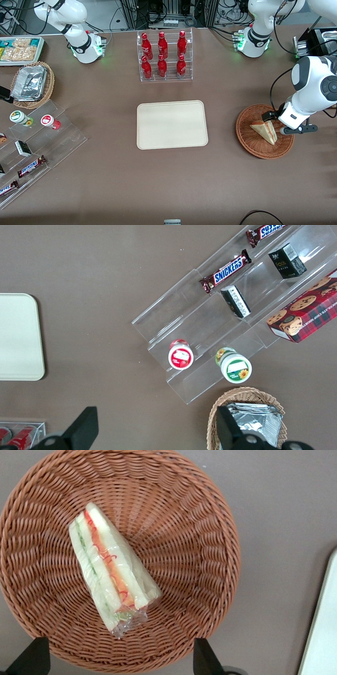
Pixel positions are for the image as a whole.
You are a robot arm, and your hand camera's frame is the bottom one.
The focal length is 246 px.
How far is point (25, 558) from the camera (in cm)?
31.5
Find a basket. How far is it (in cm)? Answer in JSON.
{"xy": [191, 534], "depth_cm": 32.0}
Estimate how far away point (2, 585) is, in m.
0.30
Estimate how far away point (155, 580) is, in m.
0.34
